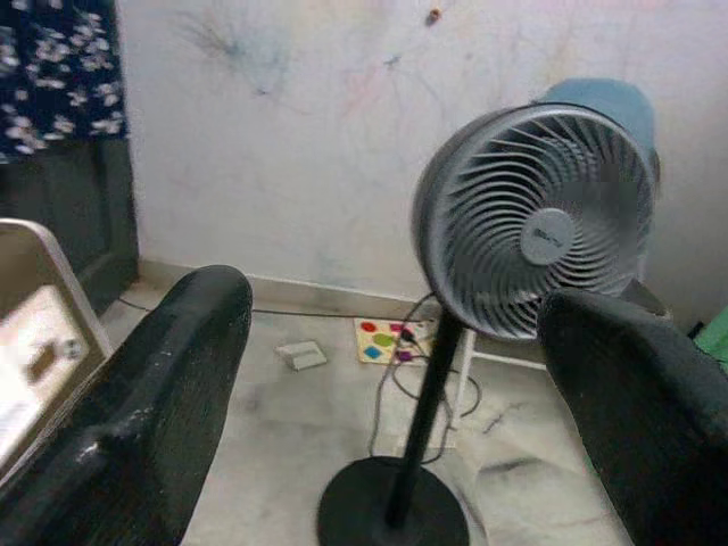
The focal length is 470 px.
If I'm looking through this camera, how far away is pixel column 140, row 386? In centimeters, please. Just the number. 5.9
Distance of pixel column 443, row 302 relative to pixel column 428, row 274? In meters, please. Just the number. 0.037
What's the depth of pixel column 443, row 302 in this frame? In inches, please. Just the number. 19.7
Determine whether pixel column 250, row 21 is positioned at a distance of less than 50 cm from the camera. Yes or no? No
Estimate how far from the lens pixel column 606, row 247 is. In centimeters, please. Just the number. 49.5
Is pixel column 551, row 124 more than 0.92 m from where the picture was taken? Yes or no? No
